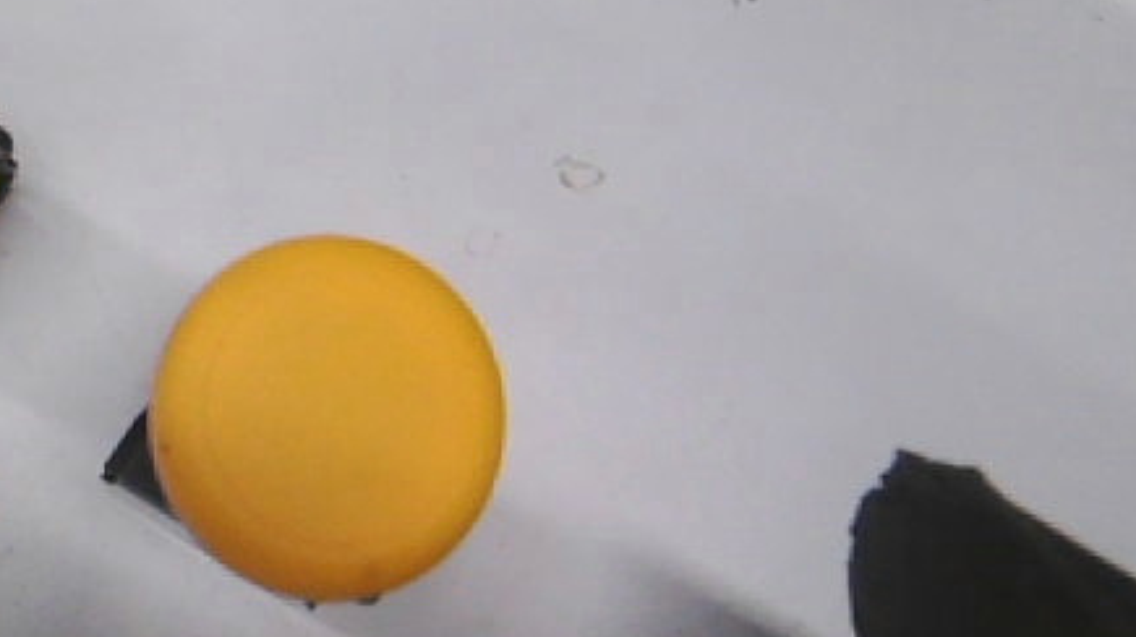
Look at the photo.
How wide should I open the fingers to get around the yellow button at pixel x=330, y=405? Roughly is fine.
about 4 cm

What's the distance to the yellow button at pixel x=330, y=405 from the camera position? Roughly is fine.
about 14 cm

